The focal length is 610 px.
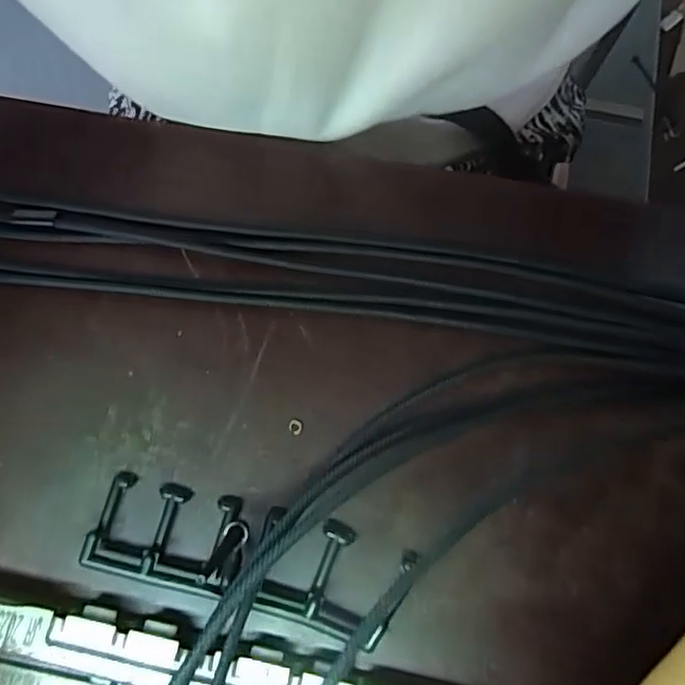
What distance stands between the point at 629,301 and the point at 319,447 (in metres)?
0.15

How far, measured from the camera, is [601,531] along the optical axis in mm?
234

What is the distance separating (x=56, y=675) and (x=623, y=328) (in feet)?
0.85

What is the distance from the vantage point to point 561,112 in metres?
0.45

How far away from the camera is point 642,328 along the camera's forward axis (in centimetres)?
26.4

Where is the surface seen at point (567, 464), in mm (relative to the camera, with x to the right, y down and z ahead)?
(87, 47, 243)

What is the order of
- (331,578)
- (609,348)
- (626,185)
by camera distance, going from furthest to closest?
1. (626,185)
2. (609,348)
3. (331,578)

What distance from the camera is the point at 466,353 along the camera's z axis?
25.7cm

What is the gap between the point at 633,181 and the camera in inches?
29.55

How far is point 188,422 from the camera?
244 mm

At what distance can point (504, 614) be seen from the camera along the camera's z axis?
0.752 feet

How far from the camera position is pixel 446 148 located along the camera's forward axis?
0.39 m

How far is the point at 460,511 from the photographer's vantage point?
0.24 metres

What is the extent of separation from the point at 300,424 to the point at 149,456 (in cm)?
6.0

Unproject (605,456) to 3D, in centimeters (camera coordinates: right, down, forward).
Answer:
(10.1, 4.3, 24.2)

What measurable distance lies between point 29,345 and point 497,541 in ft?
0.67

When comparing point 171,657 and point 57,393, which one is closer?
point 171,657

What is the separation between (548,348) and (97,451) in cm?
18.9

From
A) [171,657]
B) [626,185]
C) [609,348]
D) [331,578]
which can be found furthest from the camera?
[626,185]

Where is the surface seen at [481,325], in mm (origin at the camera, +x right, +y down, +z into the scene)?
(59, -8, 263)

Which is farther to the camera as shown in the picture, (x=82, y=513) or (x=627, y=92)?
(x=627, y=92)

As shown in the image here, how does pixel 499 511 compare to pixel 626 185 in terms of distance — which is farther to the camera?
pixel 626 185

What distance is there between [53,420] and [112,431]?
2.5 centimetres
